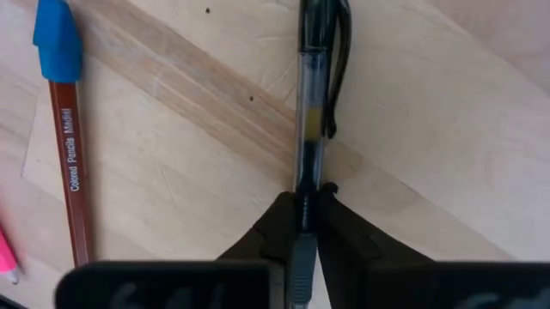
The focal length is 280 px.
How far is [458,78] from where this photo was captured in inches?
3.25

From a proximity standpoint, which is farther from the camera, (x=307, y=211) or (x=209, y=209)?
(x=209, y=209)

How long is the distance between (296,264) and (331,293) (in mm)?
20

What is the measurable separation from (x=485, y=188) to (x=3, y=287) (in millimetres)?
249

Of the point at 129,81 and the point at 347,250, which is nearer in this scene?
the point at 347,250

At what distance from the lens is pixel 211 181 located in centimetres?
11.1

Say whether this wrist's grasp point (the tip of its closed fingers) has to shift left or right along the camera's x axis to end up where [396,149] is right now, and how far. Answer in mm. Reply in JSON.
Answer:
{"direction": "right", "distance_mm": 30}

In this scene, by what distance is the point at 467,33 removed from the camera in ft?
0.256

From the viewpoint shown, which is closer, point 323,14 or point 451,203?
point 323,14

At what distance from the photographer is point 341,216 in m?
0.082

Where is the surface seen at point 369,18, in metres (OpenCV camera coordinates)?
(0.027, -0.039, 0.079)

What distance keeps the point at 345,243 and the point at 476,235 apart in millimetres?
67

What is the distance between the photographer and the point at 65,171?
11.4 cm

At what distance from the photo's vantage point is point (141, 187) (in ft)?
0.381

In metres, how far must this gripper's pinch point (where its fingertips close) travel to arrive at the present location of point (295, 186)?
0.016

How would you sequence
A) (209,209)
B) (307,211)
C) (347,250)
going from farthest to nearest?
(209,209) > (307,211) > (347,250)

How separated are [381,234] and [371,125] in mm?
37

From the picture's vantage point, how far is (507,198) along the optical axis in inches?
3.76

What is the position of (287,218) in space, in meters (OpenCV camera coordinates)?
(0.003, 0.018, 0.081)

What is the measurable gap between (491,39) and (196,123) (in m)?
0.096

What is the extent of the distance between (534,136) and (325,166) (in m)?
0.066

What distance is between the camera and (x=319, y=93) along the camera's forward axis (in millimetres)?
83

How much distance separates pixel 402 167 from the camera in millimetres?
95

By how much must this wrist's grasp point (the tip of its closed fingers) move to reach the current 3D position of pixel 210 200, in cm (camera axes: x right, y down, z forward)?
(-3.8, 0.0, 0.6)

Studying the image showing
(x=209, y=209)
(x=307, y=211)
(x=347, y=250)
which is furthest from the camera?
(x=209, y=209)

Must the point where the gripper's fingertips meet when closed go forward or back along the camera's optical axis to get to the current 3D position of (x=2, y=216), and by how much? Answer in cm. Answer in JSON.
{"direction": "forward", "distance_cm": 3.0}

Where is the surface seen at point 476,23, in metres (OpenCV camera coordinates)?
(0.056, -0.037, 0.077)
